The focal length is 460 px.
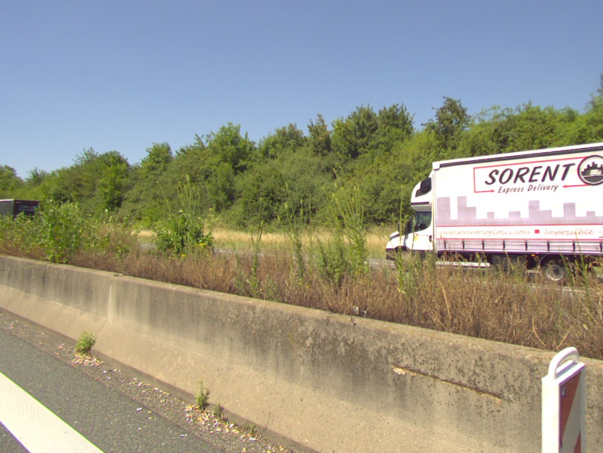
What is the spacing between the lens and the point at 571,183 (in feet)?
39.6

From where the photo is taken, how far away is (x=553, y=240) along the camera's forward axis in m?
12.4

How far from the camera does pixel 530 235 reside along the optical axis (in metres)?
12.8

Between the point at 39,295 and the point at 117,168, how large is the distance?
67896mm

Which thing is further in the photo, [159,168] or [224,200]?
[159,168]

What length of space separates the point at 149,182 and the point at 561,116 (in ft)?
145

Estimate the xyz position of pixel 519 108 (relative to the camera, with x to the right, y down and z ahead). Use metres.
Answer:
(15.82, -8.32, 32.25)

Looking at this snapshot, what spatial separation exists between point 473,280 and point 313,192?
830 inches

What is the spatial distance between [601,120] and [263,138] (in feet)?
125

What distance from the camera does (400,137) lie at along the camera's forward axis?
113 feet

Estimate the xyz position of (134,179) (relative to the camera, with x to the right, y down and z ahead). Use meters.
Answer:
(-21.81, -5.97, 62.00)

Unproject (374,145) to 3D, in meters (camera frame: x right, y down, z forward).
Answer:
(5.19, -5.55, 32.38)

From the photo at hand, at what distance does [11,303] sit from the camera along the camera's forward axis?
738cm

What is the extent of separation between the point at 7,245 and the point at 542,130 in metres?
26.4

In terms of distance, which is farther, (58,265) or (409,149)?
(409,149)

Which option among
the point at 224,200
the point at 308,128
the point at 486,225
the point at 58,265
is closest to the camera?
the point at 58,265

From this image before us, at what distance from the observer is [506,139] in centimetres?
2654

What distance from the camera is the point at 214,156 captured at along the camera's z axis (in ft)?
185

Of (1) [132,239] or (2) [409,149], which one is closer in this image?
(1) [132,239]

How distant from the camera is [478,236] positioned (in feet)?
46.6

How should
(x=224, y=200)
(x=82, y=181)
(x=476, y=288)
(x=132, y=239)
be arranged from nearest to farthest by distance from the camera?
1. (x=132, y=239)
2. (x=476, y=288)
3. (x=224, y=200)
4. (x=82, y=181)

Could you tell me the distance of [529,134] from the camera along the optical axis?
1006 inches

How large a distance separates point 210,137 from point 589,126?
37.6m
